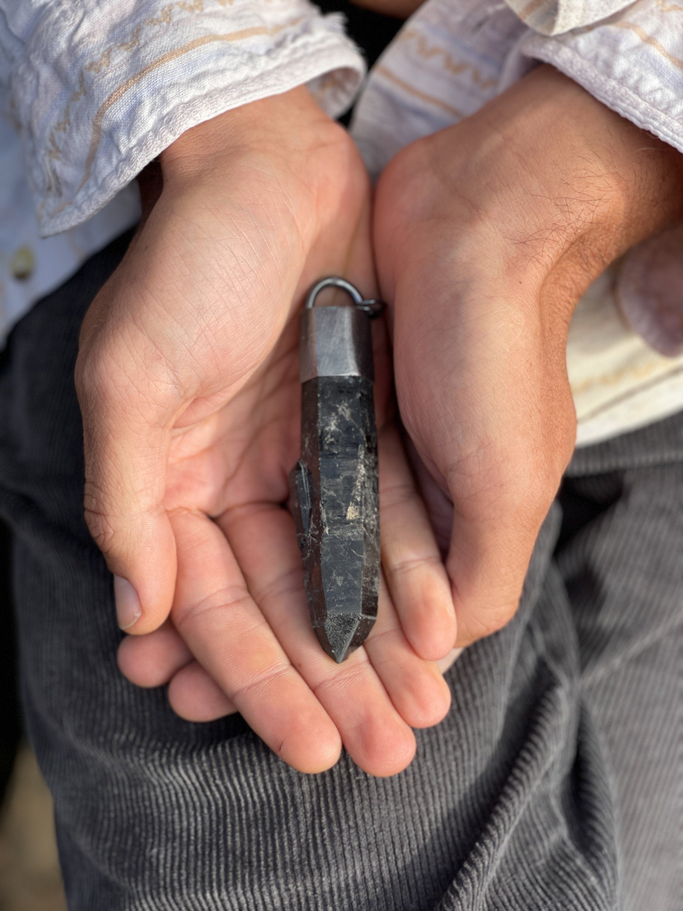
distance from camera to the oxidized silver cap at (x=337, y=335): 27.5 cm
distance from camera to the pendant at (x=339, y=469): 26.0 cm
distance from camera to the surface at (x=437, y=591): 26.4 cm
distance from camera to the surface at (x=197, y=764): 26.5 cm
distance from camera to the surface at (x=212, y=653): 26.0 cm
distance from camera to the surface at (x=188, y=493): 28.1 cm
